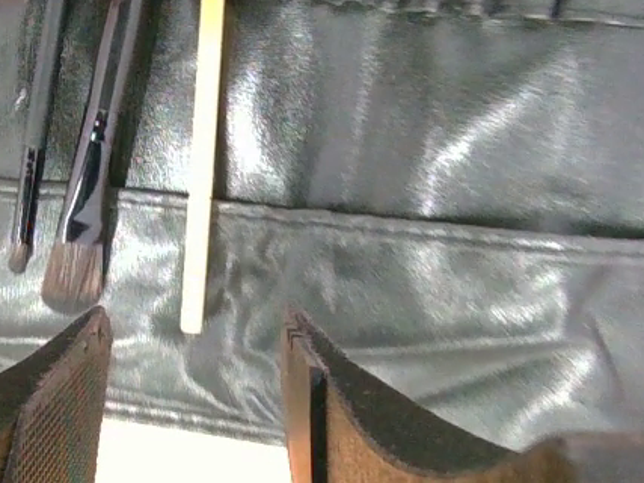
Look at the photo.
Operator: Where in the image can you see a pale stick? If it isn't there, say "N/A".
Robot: (201, 184)
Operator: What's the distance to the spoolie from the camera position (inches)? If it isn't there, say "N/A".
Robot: N/A
